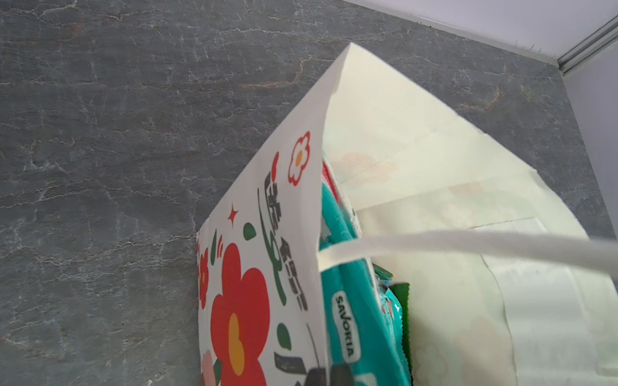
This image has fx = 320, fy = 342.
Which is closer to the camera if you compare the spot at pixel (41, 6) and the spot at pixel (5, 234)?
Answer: spot at pixel (5, 234)
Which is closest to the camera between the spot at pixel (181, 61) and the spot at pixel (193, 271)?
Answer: spot at pixel (193, 271)
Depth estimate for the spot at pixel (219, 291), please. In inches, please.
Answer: 8.3
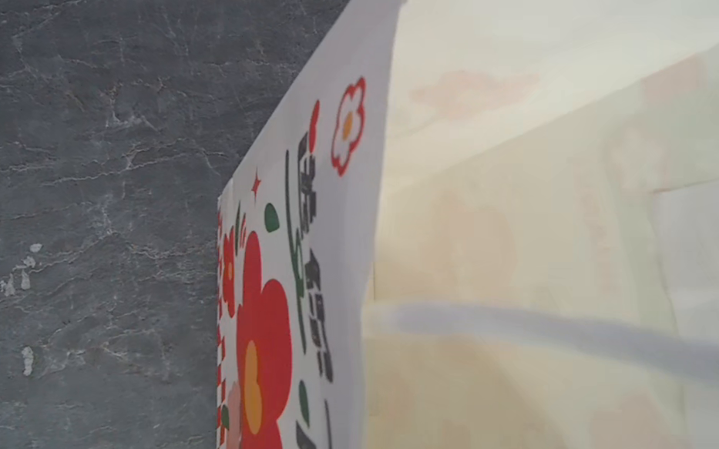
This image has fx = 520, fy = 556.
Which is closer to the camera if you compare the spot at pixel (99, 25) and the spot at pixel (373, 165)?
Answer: spot at pixel (373, 165)
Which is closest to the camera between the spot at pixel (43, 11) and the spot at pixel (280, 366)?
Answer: spot at pixel (280, 366)
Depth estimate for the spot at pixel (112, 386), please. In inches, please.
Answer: 13.2
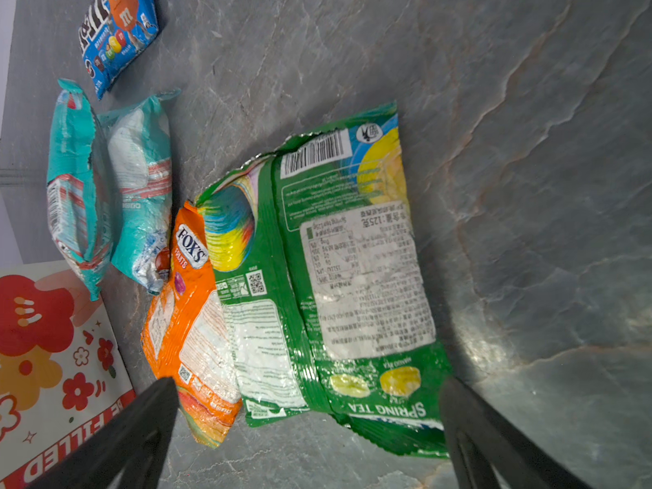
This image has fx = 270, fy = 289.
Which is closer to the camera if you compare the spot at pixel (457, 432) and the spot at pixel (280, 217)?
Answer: spot at pixel (457, 432)
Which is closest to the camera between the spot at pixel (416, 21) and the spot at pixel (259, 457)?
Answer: spot at pixel (416, 21)
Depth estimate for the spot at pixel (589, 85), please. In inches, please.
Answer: 3.8
